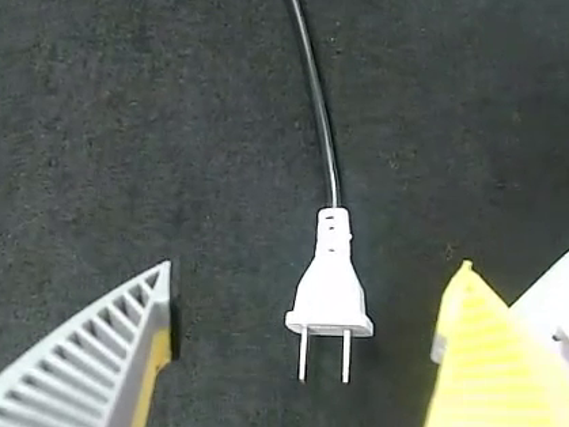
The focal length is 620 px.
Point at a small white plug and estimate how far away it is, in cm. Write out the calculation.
Pixel: (330, 298)
Edges: (293, 305), (362, 289)
Size in pixels = √((362 - 293)² + (305 - 289)²) = 71 px
Physical size ≈ 2.1 cm
Depth = focal length × physical size / size in pixels = 620 × 2.1 / 71 = 18.3 cm
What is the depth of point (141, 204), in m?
0.203
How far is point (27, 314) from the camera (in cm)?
19.6
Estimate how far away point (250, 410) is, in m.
0.183
